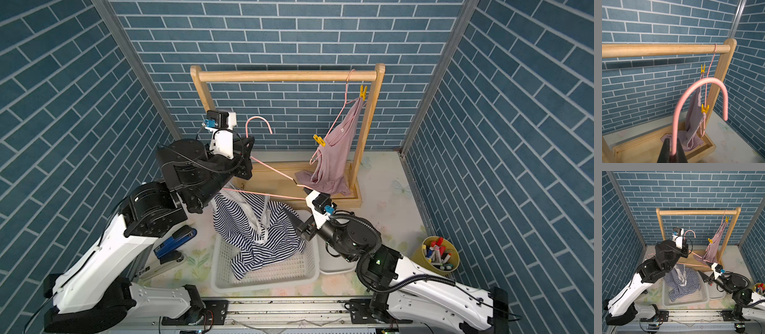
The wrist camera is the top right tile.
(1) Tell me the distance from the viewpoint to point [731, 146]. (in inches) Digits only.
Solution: 24.9
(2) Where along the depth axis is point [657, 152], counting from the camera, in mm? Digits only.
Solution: 500
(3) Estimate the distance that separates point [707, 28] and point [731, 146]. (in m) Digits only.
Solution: 0.739
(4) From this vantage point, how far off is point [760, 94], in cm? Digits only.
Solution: 63.8
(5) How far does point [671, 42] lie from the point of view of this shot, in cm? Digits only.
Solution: 53.7
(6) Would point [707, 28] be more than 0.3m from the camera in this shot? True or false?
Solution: True
